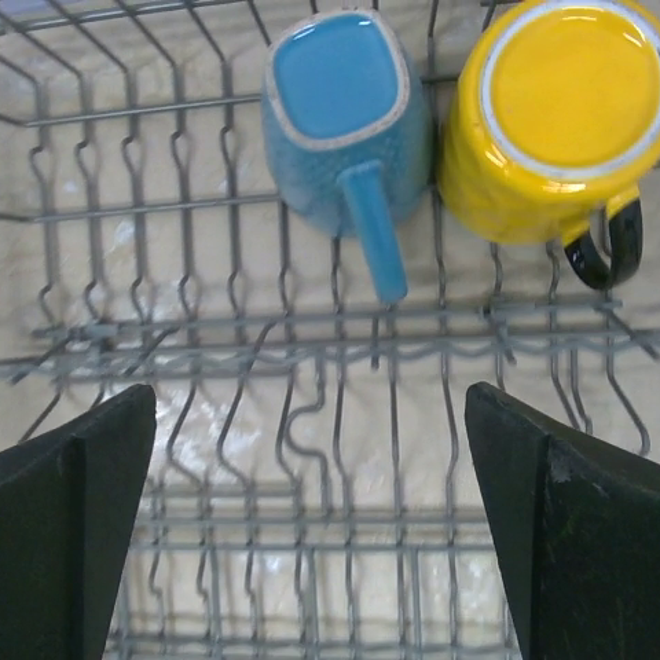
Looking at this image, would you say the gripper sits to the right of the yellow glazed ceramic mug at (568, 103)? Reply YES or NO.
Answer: NO
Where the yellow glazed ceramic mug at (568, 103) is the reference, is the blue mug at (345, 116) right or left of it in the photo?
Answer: left
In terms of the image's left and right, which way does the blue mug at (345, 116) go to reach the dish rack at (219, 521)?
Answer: left
